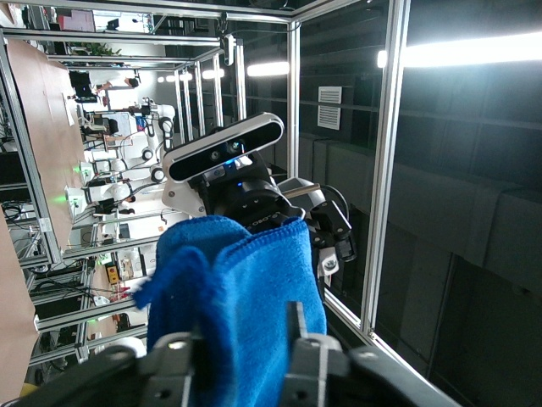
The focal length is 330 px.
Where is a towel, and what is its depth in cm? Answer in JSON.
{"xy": [224, 280], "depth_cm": 13.4}
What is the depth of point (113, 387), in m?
0.104
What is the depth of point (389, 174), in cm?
106.3
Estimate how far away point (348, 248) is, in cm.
38.2
